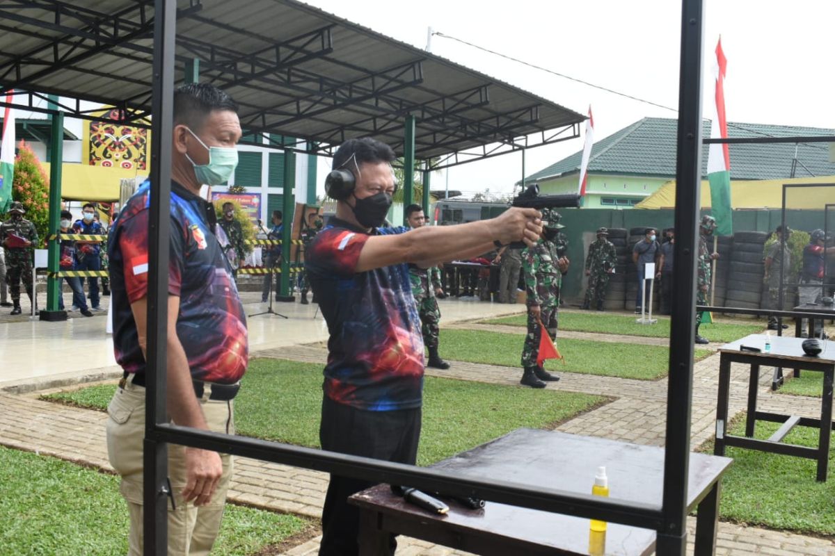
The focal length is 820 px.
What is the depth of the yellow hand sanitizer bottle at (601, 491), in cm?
178.1
